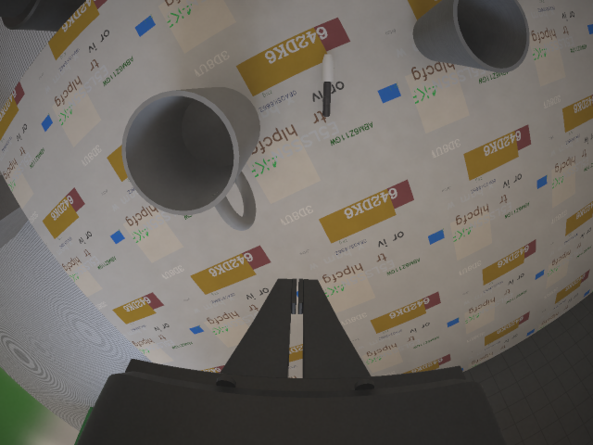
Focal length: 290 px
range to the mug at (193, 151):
24 cm
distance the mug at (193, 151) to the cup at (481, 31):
27 cm
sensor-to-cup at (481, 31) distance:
16 cm
